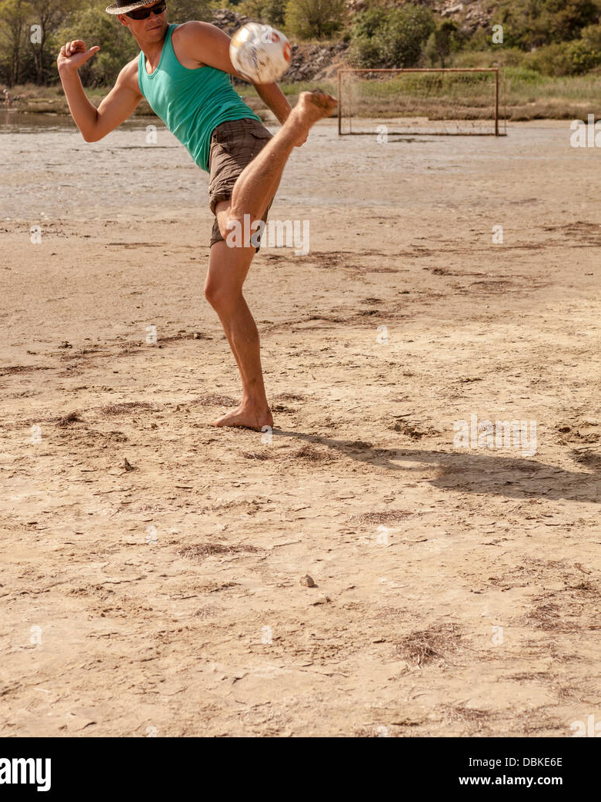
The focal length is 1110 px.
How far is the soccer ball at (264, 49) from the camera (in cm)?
458.2
